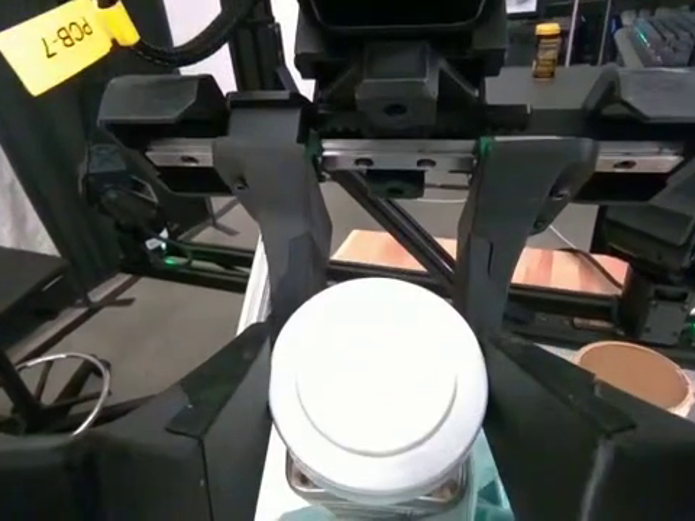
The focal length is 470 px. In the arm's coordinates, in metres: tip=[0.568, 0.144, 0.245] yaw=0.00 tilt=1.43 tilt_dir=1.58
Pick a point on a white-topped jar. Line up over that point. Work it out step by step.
White-topped jar: pixel (377, 377)
Going straight down, the gripper lands at: (378, 341)
Gap right in the picture ≈ -0.002 m
Gap up in the picture ≈ -0.019 m
Picture right, in the arm's axes = (cos(yaw), sin(yaw)) = (cos(0.00), sin(0.00)) = (1.000, 0.000)
Picture up, in the arm's axes = (-sin(yaw), cos(yaw)) = (0.000, 1.000)
Move = gap right × picture right + gap up × picture up = -0.002 × (1.000, 0.000) + (-0.019) × (0.000, 1.000) = (-0.002, -0.019) m
New position = tip + move = (0.568, 0.144) + (-0.002, -0.019) = (0.566, 0.125) m
Length of the move = √((-0.002)² + (-0.019)²) = 0.019 m
Lined up before the move (within 0.02 m)? 0.019 < 0.02, so yes
